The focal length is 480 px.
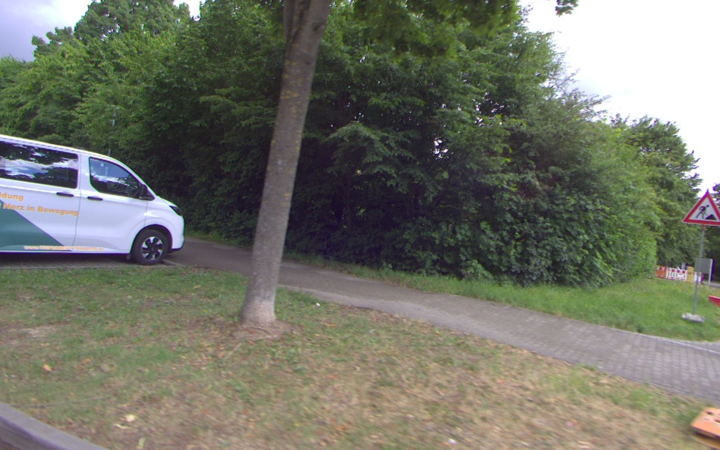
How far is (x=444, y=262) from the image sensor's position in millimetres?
12914

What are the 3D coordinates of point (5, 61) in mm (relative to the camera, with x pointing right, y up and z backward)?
(-27363, 12158, -38531)

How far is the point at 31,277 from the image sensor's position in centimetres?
711

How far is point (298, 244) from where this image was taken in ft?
48.0

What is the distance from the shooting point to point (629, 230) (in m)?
13.1

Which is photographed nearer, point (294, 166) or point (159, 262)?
point (294, 166)

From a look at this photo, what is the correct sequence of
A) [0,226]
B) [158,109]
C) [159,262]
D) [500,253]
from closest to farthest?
[0,226], [159,262], [500,253], [158,109]

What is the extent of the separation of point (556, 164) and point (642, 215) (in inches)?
152

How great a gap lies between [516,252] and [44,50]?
3279cm

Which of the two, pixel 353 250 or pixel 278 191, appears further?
pixel 353 250

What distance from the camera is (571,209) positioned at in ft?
37.8

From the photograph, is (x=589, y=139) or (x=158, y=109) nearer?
(x=589, y=139)

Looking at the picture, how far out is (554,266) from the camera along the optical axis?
561 inches

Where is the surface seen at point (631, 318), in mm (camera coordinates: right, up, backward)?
(5180, -1705, -8825)

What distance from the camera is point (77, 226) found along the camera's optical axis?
27.0 ft

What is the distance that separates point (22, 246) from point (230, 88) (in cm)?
758

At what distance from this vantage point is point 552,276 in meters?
12.8

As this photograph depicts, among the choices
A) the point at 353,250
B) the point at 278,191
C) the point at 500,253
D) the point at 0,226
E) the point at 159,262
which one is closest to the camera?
the point at 278,191

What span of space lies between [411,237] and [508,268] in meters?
2.56

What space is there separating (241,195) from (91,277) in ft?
27.7

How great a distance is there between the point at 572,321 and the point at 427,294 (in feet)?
9.23

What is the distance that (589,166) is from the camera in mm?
11344

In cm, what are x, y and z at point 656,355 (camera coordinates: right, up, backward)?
(428, -181, -666)
